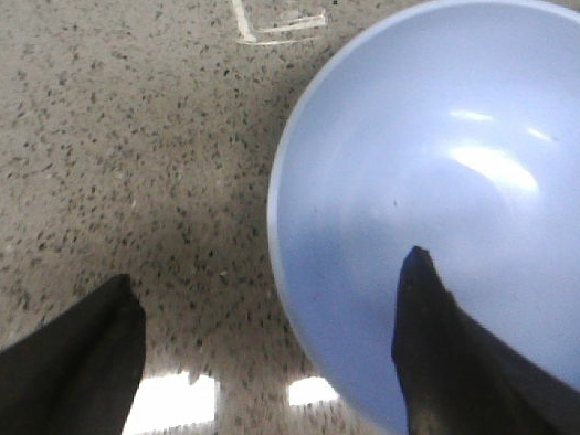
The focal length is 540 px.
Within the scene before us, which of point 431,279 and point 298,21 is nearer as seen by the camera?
point 431,279

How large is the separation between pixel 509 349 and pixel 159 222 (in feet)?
0.48

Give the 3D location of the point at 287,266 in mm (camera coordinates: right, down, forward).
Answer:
(-1, 14, 154)

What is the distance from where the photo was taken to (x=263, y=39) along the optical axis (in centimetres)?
21.4

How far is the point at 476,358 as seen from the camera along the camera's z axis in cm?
8.5

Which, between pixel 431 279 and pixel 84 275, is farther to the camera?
pixel 84 275

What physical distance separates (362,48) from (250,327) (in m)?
0.11

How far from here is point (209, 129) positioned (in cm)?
21.0

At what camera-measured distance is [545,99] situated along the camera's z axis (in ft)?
0.61

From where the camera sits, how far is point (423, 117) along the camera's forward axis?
0.653 ft

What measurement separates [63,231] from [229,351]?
76 millimetres

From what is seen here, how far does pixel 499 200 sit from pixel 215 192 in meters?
0.11

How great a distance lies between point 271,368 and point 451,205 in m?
0.09

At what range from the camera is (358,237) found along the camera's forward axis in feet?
0.68

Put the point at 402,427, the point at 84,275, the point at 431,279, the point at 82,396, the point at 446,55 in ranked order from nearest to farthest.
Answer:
the point at 82,396, the point at 431,279, the point at 402,427, the point at 446,55, the point at 84,275

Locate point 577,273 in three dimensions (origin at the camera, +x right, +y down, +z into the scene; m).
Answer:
(0.102, 0.020, 0.197)

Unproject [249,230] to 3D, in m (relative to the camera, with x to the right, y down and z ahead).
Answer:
(-0.016, 0.005, 0.206)

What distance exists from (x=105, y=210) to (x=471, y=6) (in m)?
0.14

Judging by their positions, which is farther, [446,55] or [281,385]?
[281,385]

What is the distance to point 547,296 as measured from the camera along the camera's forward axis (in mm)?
207

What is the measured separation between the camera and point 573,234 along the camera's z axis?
0.20 meters

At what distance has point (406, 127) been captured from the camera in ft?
0.66

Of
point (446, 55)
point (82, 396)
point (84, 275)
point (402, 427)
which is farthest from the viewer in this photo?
point (84, 275)
